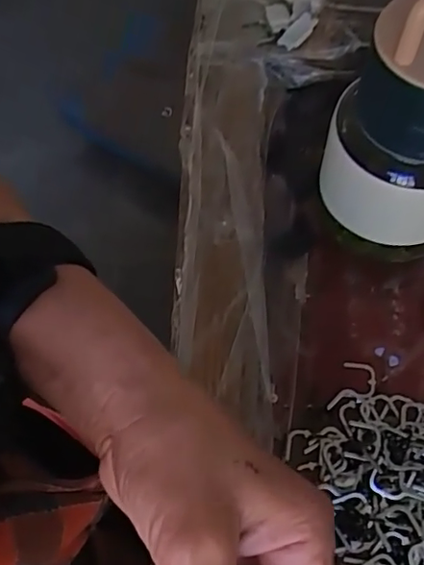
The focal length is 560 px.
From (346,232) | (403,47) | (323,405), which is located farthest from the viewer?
(346,232)

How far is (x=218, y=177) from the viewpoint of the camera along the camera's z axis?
0.330m

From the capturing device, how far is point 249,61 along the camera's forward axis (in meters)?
0.369

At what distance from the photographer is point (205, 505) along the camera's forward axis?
0.496 ft

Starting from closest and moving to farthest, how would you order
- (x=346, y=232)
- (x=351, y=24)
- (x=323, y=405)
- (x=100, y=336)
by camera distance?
1. (x=100, y=336)
2. (x=323, y=405)
3. (x=346, y=232)
4. (x=351, y=24)

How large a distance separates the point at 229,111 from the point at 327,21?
0.276 ft

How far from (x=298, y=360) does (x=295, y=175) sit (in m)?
0.118

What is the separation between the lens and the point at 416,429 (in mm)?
266

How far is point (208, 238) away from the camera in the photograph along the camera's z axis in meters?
0.305

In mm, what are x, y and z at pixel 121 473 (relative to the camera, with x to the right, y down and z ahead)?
(-28, 59, 163)

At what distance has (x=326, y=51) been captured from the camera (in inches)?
14.14

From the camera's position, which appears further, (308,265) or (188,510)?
(308,265)

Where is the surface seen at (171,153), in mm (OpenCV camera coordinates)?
(-89, -273, 1271)

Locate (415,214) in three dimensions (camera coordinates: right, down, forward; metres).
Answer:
(0.094, -0.030, 0.266)

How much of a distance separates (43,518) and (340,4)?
0.338 metres

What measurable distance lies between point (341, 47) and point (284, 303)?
0.162m

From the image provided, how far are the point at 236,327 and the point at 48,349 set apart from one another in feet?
0.356

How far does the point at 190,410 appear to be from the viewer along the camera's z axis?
0.550 feet

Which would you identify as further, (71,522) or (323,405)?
(323,405)

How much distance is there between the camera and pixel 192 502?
0.151 metres

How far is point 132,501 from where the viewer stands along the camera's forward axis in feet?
0.511

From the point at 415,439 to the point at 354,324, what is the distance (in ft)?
0.223

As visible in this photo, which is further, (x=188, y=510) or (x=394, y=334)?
(x=394, y=334)
